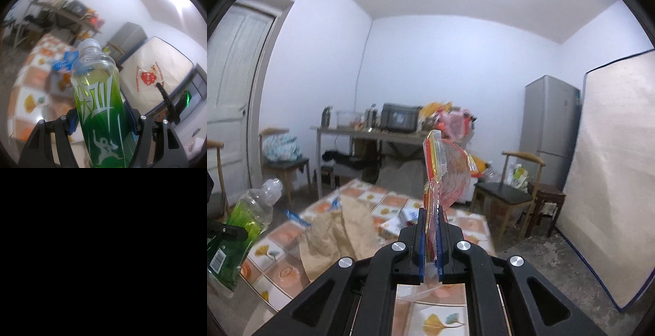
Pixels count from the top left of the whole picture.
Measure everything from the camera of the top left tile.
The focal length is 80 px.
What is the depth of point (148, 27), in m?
2.00
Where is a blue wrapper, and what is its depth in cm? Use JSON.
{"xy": [64, 62], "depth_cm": 23.5}
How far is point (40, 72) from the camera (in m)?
0.23
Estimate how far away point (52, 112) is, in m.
0.18
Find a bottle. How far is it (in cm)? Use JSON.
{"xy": [100, 103], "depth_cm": 8.2}
